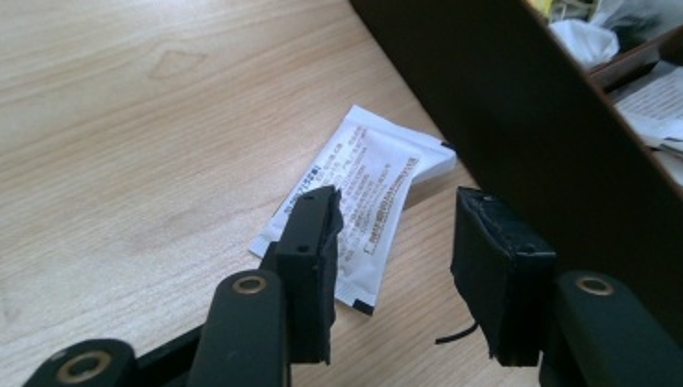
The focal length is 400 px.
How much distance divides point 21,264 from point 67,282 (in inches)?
0.55

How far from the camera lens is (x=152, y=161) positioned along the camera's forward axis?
0.454ft

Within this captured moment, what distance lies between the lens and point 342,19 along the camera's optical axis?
0.18 m

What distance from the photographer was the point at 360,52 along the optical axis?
0.17 m

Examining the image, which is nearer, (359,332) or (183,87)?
(359,332)

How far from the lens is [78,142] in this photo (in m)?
0.14

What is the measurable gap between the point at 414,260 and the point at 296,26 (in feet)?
0.36

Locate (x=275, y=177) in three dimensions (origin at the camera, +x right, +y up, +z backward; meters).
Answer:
(-0.023, 0.006, -0.145)

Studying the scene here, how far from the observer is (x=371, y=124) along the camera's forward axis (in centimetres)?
15.4

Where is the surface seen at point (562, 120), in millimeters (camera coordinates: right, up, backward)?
(63, 21, -112)

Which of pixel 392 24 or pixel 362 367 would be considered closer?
pixel 362 367

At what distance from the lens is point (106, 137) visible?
138 millimetres

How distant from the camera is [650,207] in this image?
99mm

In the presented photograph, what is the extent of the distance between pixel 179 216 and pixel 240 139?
35 millimetres

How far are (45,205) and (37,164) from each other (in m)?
0.01

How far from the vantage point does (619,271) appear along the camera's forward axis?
116 mm

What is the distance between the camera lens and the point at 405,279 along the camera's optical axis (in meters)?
0.14

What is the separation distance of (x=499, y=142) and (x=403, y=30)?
0.194 feet

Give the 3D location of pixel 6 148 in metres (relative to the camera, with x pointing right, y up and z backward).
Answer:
(-0.105, 0.014, -0.131)

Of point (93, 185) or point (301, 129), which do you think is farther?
point (301, 129)

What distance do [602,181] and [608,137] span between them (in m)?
0.01
